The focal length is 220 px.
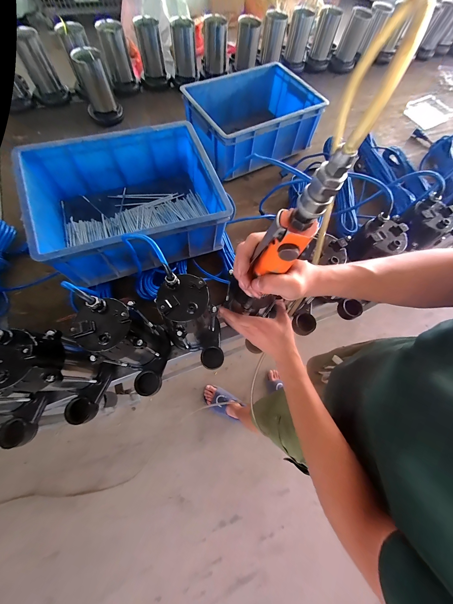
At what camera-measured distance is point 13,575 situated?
870 millimetres

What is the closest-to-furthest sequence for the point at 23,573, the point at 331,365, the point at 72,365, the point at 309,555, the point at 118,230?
the point at 72,365 < the point at 331,365 < the point at 118,230 < the point at 23,573 < the point at 309,555

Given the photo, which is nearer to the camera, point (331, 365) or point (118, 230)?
point (331, 365)

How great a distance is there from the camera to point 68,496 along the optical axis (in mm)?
1071

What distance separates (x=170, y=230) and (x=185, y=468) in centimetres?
124.3

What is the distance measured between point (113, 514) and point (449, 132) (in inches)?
93.09

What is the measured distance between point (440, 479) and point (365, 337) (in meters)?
1.335

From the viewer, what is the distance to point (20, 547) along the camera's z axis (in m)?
0.935

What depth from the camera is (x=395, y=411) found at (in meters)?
0.271

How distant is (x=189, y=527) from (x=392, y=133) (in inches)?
79.76

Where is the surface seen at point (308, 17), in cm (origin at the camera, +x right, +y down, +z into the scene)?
(34.1, -118.3, 94.6)

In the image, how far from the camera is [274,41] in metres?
0.978

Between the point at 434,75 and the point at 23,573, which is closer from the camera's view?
the point at 23,573

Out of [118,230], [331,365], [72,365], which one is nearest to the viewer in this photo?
[72,365]

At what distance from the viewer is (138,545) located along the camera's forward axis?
1.004m

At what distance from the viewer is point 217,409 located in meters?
1.188

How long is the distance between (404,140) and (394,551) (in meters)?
1.355

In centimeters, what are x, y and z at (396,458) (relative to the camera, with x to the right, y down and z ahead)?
(18.4, 17.2, 23.8)

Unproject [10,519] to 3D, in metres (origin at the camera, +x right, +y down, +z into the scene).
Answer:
(-0.995, 1.005, 1.006)

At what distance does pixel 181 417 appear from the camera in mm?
1271

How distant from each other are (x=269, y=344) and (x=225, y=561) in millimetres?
1236

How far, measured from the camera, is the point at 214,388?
1255mm

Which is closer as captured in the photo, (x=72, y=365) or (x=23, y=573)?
(x=72, y=365)
